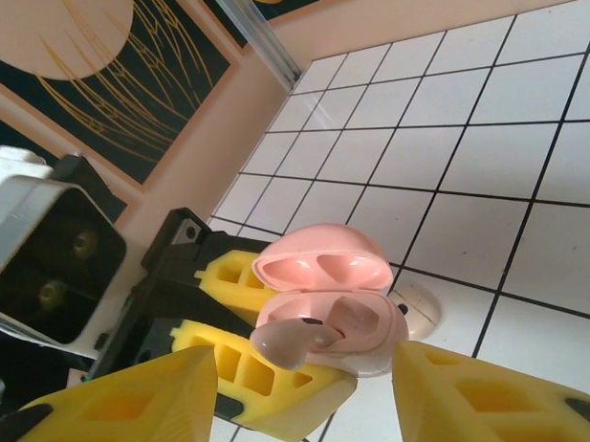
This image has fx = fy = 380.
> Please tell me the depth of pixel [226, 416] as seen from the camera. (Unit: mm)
119 millimeters
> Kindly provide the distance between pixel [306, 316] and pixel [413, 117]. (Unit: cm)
47 centimeters
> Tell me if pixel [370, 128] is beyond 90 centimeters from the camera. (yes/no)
no
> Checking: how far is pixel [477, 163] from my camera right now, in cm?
42 centimeters
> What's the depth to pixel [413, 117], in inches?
21 inches
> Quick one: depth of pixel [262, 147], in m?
0.73 meters
